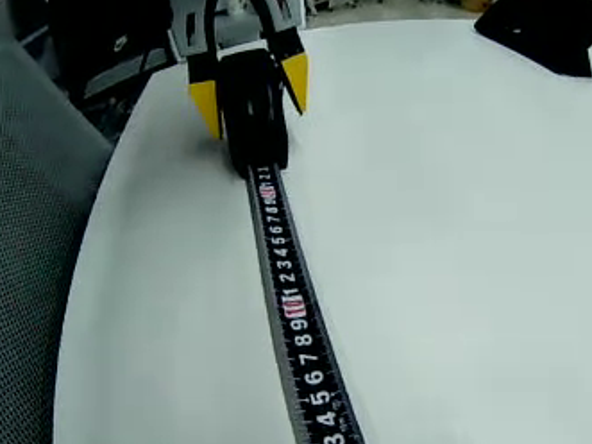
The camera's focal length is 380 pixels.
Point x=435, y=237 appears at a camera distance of 219mm.
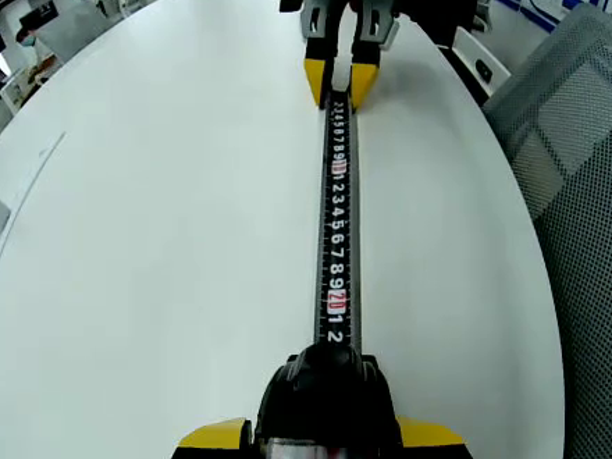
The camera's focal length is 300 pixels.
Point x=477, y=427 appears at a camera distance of 117mm.
